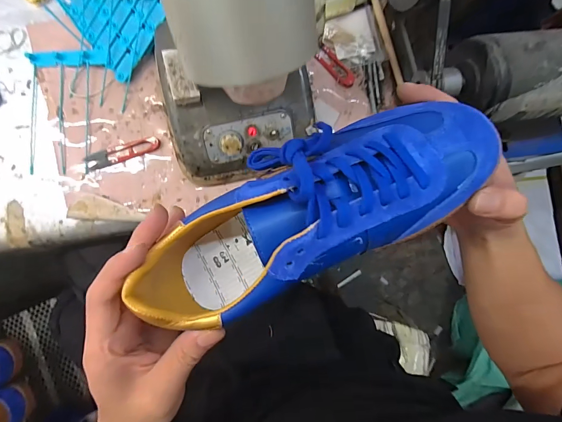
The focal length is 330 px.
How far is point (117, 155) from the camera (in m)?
0.439
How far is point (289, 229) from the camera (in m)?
0.174
